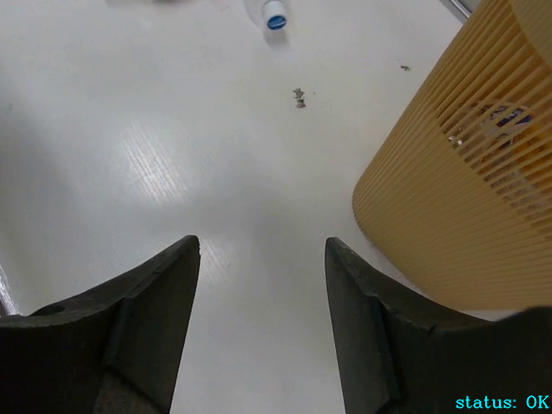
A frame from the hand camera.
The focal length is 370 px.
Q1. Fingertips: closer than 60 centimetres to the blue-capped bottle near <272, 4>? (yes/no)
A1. Yes

